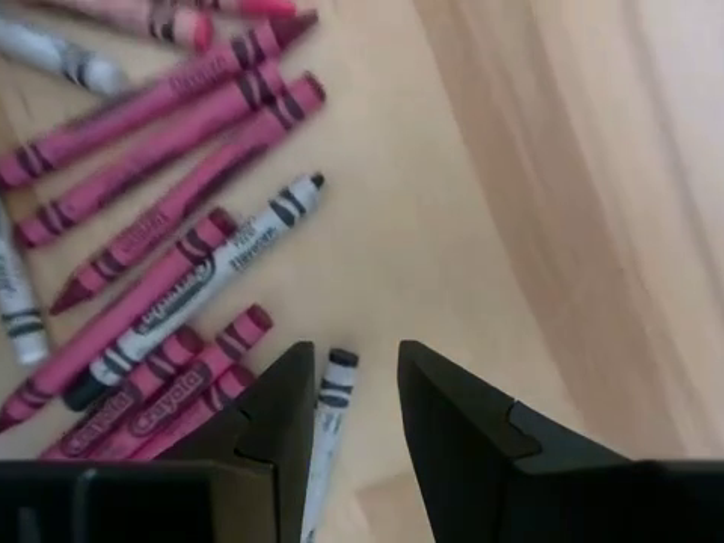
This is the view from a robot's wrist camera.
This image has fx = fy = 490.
### distance from camera to pixel (684, 245) (cm)? Roughly is fine. Reply in plain English.
The z-distance from the camera to pixel (684, 245) is 14cm.

### distance from camera to pixel (374, 180) (cm)? Roughly is fine. Reply in plain English.
The z-distance from the camera to pixel (374, 180) is 13cm.

### distance from camera to pixel (515, 186) (cm)? Roughly is fine. Reply in plain English.
The z-distance from the camera to pixel (515, 186) is 13cm.

### distance from camera to pixel (228, 355) (cm)? Roughly is fine. Reply in plain English.
The z-distance from the camera to pixel (228, 355) is 13cm.

### distance from camera to pixel (104, 35) (cm)? Roughly is fine. Reply in plain English.
The z-distance from the camera to pixel (104, 35) is 12cm.

### distance from camera to pixel (628, 219) (cm)? Roughly is fine. Reply in plain English.
The z-distance from the camera to pixel (628, 219) is 14cm.

### Give me the range from the camera to pixel (592, 133). I need it in cm. Roughly is fine. Reply in plain English.
The camera sees pixel (592, 133) at a depth of 13cm.

